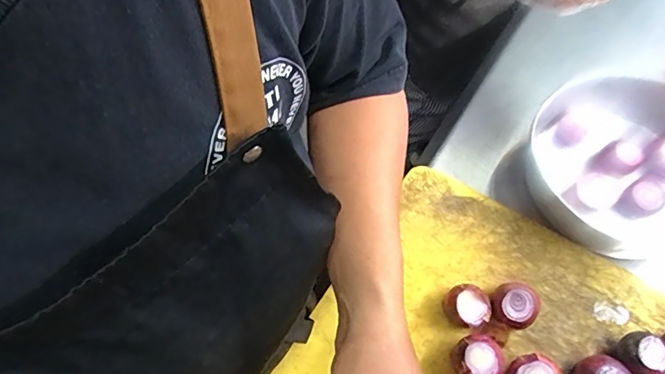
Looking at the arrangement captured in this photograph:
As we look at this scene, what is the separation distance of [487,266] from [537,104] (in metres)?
0.230

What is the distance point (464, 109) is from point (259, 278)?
442 mm

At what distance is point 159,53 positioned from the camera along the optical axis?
0.191 meters

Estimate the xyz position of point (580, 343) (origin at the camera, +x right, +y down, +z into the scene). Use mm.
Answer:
(249, 158, 481)

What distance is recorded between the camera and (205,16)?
0.666 feet

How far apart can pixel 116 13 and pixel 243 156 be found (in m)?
0.087

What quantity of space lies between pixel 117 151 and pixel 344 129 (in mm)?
199

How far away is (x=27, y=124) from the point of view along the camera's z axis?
0.558 ft

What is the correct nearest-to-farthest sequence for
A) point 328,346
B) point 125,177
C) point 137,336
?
point 125,177, point 137,336, point 328,346

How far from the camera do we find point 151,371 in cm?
28.3

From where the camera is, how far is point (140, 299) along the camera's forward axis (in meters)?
0.248

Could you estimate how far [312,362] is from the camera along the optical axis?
0.480 meters

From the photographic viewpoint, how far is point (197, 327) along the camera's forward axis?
28.2 centimetres

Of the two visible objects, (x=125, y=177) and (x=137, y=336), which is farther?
(x=137, y=336)

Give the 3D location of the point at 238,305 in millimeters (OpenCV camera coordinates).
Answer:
(-58, 74, 292)

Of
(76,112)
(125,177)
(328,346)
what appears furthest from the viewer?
(328,346)

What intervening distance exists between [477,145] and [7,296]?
54.0 centimetres

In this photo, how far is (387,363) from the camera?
28.9 cm

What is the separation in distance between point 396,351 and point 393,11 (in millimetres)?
252

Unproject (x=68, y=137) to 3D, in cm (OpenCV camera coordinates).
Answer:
(-10.1, -1.9, 18.1)

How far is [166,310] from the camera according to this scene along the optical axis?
0.865 feet

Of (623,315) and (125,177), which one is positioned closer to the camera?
(125,177)

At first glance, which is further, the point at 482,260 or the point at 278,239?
the point at 482,260
